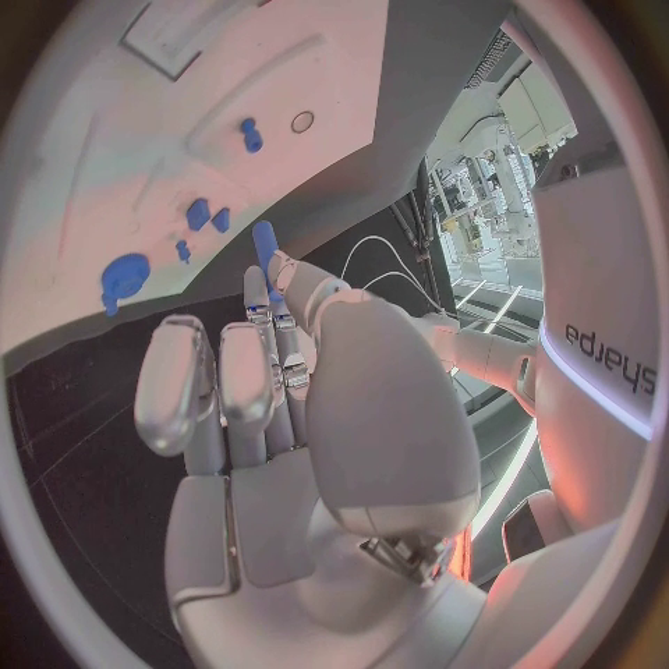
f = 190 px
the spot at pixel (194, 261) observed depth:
9.7 inches.
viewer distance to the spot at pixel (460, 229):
85.3 inches.
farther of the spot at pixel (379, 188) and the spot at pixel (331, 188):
The spot at pixel (379, 188).
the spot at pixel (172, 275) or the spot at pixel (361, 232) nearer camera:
The spot at pixel (172, 275).
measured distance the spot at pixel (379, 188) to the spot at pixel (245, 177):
13.7 inches.
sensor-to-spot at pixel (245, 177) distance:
6.2 inches.
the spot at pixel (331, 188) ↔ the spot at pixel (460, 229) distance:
113.0 inches.
